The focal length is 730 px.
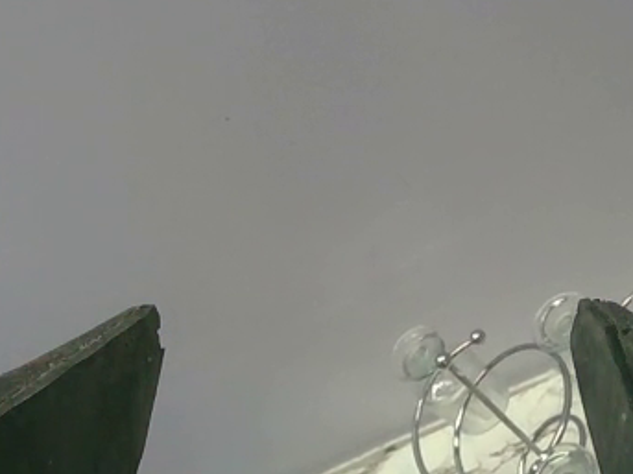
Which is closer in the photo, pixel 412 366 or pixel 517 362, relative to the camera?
pixel 412 366

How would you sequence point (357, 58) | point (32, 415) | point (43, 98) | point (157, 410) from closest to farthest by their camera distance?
point (32, 415), point (357, 58), point (43, 98), point (157, 410)

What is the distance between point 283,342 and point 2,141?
0.391 m

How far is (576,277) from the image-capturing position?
0.798m

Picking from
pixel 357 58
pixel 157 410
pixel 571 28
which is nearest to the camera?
pixel 571 28

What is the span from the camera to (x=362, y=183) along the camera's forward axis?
75.9 centimetres

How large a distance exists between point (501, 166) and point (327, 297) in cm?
26.7

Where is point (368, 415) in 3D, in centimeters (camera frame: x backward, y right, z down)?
(-99.3, 7.3, 24.5)

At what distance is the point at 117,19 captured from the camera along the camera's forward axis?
68.3cm

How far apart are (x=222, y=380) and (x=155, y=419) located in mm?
141

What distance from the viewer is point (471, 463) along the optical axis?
87.9cm

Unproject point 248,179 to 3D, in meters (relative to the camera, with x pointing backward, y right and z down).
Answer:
(-0.775, -0.070, -0.060)

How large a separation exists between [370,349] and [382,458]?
0.628ft

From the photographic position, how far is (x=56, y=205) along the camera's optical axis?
2.722 feet

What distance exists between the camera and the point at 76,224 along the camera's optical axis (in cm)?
84.2

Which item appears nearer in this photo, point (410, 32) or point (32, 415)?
point (32, 415)

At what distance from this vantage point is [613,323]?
0.407ft

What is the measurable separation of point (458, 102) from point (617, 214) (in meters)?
0.218

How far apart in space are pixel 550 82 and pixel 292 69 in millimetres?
244

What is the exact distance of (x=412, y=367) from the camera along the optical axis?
0.652 meters

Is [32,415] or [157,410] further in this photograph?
[157,410]

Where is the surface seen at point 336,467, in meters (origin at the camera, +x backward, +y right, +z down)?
(-1.062, 0.032, 0.337)

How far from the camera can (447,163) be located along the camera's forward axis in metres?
0.729
